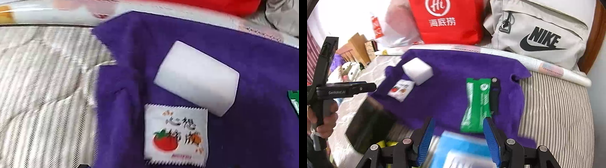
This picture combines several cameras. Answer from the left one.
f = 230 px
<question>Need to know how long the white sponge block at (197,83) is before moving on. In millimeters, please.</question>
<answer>81 mm</answer>
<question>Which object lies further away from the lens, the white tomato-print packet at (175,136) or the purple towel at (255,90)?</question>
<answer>The purple towel</answer>
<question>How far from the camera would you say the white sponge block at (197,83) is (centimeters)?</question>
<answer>21.8 cm</answer>
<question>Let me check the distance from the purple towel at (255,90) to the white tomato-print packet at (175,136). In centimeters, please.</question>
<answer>13.6 cm</answer>
